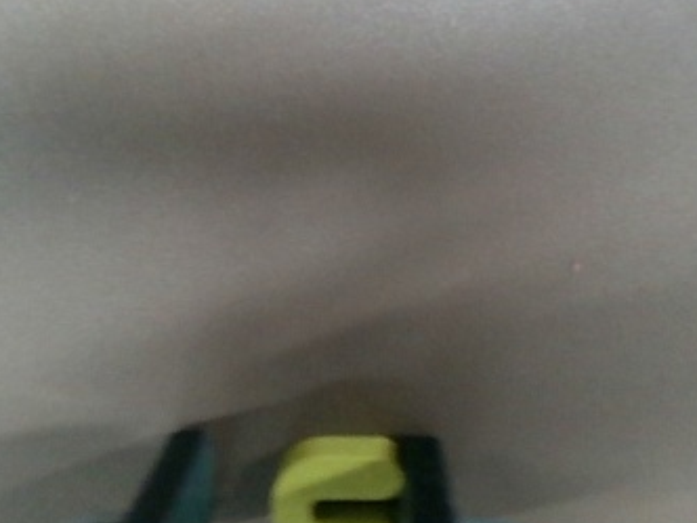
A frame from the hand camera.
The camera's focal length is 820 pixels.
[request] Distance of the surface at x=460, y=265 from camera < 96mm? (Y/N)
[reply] N
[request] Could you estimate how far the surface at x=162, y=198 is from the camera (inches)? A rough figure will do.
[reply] Around 6in.
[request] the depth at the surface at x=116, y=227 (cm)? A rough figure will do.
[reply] Roughly 15cm from the viewpoint.
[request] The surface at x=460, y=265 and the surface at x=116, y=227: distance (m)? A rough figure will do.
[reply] Approximately 0.06m.
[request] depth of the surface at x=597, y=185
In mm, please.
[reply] 144mm from the camera.
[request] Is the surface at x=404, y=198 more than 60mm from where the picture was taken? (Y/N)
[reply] Y
